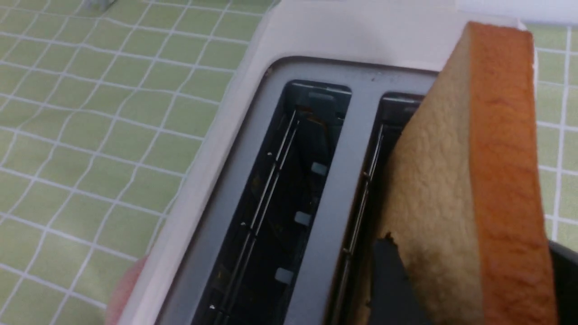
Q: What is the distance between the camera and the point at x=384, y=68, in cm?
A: 17.5 centimetres.
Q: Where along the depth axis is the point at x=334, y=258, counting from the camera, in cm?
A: 14.3 centimetres.
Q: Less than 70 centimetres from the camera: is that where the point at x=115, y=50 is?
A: Yes.
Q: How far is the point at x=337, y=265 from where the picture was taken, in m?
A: 0.142 metres.
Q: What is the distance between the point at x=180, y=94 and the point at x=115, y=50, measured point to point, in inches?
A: 4.7 inches.
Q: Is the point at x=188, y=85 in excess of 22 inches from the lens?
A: No.
